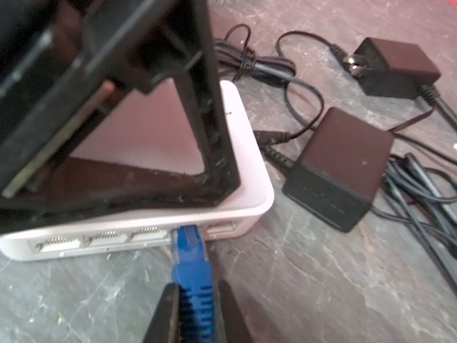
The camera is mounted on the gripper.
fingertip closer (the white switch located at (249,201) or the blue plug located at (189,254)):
the blue plug
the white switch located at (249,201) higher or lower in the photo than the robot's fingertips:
higher
